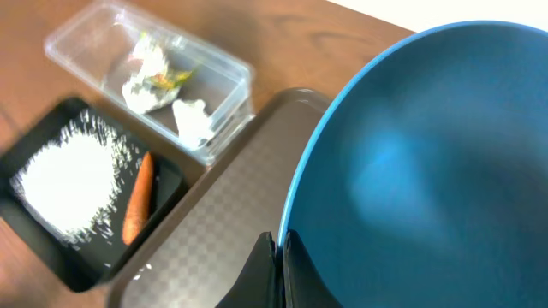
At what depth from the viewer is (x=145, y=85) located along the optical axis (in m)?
0.437

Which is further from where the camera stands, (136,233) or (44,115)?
(44,115)

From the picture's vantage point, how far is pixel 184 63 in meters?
0.447

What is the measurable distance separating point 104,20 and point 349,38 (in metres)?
0.419

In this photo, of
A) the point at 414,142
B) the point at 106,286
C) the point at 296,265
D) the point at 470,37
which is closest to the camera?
the point at 296,265

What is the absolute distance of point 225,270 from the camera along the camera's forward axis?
0.343 metres

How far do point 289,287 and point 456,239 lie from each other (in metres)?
0.127

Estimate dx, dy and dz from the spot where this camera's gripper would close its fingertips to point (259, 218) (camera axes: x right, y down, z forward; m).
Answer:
(-0.016, 0.052, 0.272)

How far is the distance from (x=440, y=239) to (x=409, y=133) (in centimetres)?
5.8

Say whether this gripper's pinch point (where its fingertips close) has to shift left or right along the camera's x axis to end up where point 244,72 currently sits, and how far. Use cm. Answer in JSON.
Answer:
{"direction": "left", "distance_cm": 3.4}

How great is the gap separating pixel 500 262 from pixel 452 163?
0.057 metres

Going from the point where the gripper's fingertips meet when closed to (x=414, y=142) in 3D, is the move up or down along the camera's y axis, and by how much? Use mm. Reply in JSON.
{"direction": "up", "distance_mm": 40}

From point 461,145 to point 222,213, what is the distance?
0.296m

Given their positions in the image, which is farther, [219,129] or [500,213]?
[219,129]

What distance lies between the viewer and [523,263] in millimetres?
143

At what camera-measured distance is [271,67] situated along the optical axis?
47.9 cm

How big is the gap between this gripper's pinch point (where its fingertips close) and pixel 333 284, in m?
0.043

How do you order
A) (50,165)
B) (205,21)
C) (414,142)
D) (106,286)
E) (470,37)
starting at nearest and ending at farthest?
(470,37)
(414,142)
(106,286)
(50,165)
(205,21)

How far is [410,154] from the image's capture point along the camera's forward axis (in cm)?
14.2

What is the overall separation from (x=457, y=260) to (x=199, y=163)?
13.31 inches

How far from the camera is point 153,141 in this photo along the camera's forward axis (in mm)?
434

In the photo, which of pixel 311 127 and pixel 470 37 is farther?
pixel 311 127

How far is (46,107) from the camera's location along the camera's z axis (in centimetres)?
48.7

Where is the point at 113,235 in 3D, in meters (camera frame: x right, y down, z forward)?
(-0.215, 0.113, 0.376)

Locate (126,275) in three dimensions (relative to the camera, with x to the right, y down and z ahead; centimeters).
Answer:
(-18.0, 15.3, 34.3)

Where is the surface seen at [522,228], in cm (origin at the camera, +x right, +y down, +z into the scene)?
(13.2, 4.0, 14.5)

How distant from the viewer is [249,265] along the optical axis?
0.227ft
